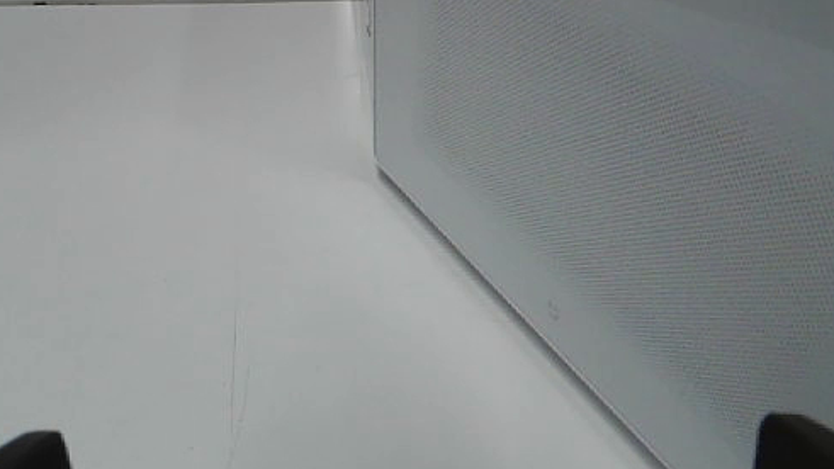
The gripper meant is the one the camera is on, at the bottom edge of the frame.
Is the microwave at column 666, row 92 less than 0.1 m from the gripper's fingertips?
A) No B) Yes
A) No
